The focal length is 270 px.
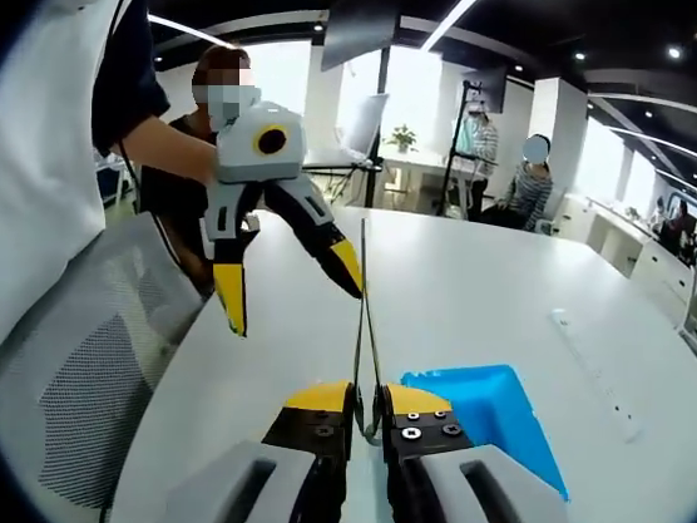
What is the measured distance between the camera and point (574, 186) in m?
2.996

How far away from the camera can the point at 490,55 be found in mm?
2667

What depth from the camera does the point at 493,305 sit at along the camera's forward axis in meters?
0.398

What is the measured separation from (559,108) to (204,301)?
4518 millimetres

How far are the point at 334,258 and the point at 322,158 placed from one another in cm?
72.6

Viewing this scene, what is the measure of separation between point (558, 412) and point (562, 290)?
1.159 ft

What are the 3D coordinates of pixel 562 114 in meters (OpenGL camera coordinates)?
(3.084, 2.212, -2.489)

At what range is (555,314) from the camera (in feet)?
1.229

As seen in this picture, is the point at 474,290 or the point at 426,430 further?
the point at 474,290

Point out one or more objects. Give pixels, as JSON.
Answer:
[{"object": "tweezers", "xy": [362, 321]}]

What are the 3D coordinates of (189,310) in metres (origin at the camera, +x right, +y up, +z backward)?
(-0.228, -0.068, -0.326)

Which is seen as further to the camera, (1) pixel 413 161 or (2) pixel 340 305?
(1) pixel 413 161

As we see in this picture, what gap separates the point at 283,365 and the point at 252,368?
0.036m

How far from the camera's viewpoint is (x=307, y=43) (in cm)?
313.9

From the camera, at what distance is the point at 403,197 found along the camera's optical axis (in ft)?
10.406

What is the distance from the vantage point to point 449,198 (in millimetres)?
2318

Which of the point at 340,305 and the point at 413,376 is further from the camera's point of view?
the point at 340,305

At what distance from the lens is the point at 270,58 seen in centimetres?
323.7
